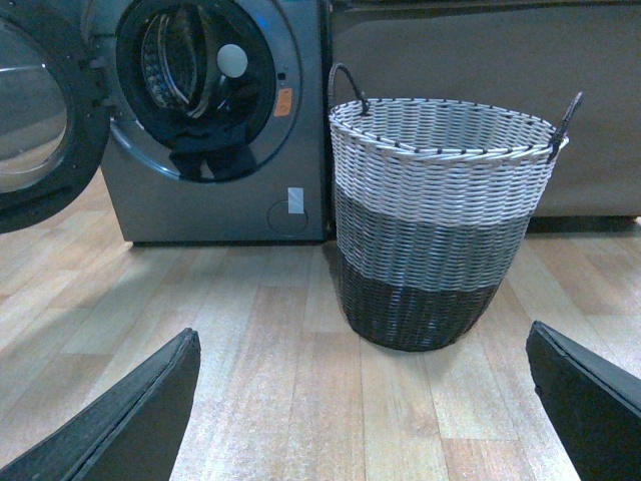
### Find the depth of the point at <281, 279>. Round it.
105 centimetres

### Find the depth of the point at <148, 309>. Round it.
97 centimetres

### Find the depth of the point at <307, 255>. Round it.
114 centimetres

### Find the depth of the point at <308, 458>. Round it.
62 centimetres

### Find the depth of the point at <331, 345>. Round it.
85 centimetres

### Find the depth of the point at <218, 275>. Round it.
108 centimetres

